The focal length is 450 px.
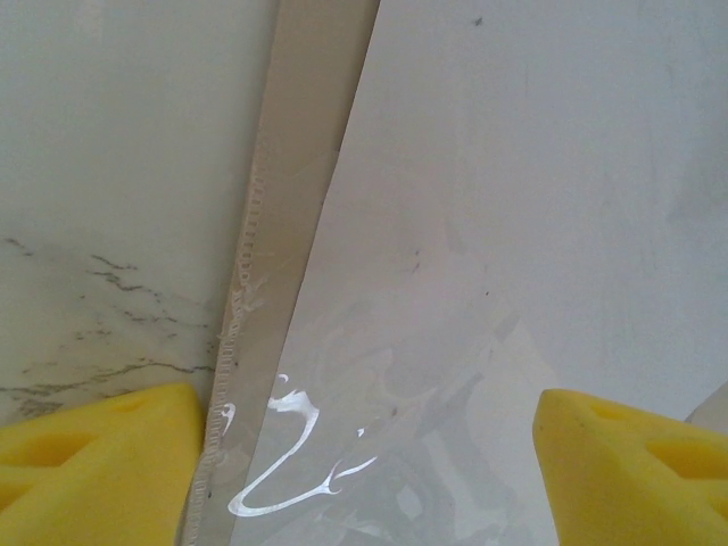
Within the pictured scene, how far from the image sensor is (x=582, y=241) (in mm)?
145

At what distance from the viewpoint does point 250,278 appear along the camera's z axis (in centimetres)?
8.8

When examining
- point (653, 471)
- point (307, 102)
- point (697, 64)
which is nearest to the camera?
point (653, 471)

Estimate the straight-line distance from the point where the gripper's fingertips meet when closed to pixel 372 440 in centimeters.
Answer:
2.9

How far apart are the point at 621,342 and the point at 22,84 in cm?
19.8

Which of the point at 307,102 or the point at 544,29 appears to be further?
the point at 544,29

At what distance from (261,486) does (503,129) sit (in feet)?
0.347

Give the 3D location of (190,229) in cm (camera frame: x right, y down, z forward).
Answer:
(-3.1, -0.8, 8.1)

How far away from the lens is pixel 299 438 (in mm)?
106

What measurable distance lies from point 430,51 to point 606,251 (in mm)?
100

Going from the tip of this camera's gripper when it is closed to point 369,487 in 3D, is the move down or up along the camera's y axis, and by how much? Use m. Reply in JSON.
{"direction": "down", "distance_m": 0.031}

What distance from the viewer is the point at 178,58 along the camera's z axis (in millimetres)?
72

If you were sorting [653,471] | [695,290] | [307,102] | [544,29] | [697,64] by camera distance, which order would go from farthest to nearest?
[695,290] → [697,64] → [544,29] → [307,102] → [653,471]

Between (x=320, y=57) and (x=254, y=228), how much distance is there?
3.5 cm

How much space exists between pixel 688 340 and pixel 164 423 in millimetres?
231

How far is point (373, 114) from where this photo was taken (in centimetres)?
9.3

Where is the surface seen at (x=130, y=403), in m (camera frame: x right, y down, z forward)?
(-0.042, 0.024, 0.080)

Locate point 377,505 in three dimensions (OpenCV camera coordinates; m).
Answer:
(0.004, 0.068, 0.129)

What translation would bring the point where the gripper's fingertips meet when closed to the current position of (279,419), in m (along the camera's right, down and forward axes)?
(-0.020, 0.004, 0.006)

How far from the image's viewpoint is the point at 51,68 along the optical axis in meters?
0.064

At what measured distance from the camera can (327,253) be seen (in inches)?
3.77

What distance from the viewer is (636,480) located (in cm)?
6.0

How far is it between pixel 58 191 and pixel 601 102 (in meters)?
0.138

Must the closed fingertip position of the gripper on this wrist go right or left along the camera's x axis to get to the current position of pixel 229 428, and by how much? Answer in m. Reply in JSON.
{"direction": "left", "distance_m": 0.030}

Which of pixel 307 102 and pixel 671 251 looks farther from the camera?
pixel 671 251

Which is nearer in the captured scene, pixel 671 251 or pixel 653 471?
pixel 653 471

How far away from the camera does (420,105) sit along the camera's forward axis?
98 mm
